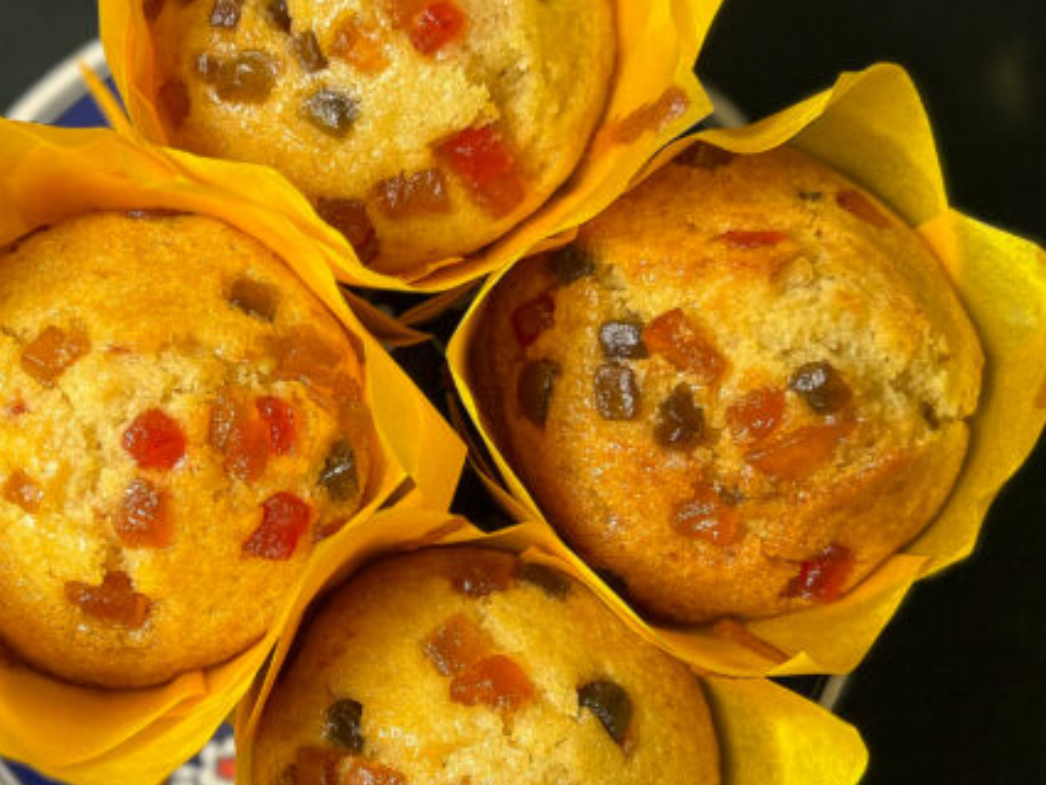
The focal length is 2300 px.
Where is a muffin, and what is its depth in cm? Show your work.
Pixel: (734, 382)
Endpoints: (478, 392), (980, 377)
Apparent span = sqrt((980 - 478)^2 + (392 - 377)^2) = 502 px
Physical span ≈ 6.9 cm
Depth = focal length * physical span / apparent span = 2300 * 6.9 / 502 = 31.6 cm
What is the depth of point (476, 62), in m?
0.309
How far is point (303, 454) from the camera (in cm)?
30.9
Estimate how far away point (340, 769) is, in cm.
31.4
